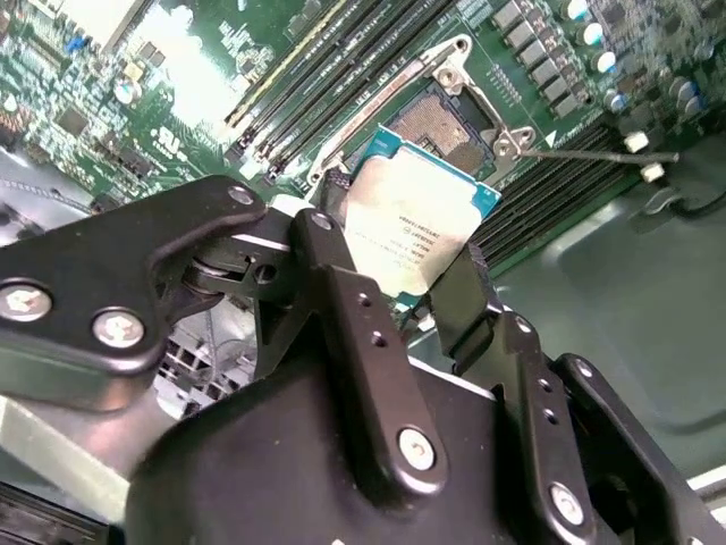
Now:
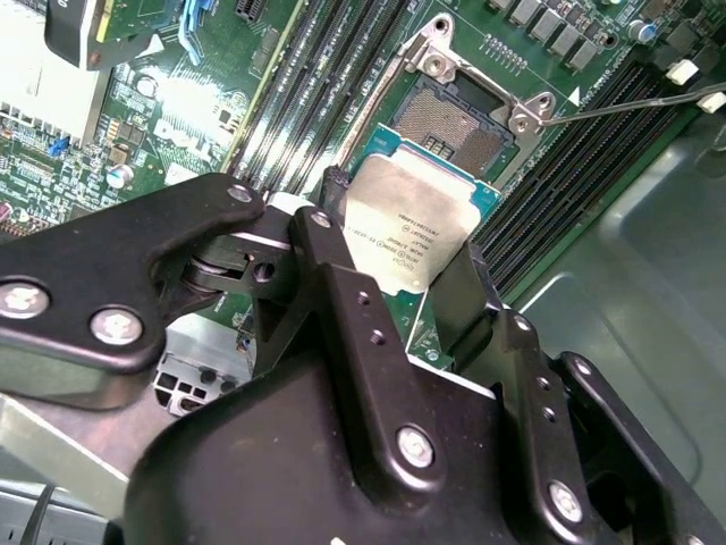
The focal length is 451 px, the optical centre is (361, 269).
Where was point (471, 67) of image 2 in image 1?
[476, 88]
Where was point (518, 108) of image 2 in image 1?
[505, 134]
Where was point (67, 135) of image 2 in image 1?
[88, 38]
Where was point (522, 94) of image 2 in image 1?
[510, 124]
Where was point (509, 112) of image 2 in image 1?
[496, 136]
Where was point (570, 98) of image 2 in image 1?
[546, 138]
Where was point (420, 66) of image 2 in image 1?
[435, 74]
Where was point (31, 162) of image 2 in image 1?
[37, 51]
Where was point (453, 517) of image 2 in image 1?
on the gripper
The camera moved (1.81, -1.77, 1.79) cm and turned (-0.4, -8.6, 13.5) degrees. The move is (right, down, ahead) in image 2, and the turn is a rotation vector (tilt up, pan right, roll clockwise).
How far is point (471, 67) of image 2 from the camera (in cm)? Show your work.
Same point in image 1: (476, 88)
Lens distortion: small
Without the rotation = (476, 88) rotated by (0.4, 8.6, -13.5) degrees = (502, 45)
Shift in x = 502 − 471 = 31 px
Pixels from centre = 502 − 361 = 141 px
Depth = (focal length × move right − pixels from centre × move ahead) ÷ shift = (451 × 1.81 − 141 × 1.79) ÷ 31 = (816.31 − 252.39) ÷ 31 = 563.92 ÷ 31 = 18.2 cm
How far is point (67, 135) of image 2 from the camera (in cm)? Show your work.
Same point in image 1: (88, 38)
Lens distortion: small
Without the rotation = (88, 38) rotated by (0.4, 8.6, -13.5) degrees = (131, 110)
Shift in x = 131 − 67 = 64 px
Pixels from centre = 131 − 361 = -230 px
Depth = (focal length × move right − pixels from centre × move ahead) ÷ shift = (451 × 1.81 − (-230) × 1.79) ÷ 64 = (816.31 − (-411.7)) ÷ 64 = 1228.01 ÷ 64 = 19.2 cm
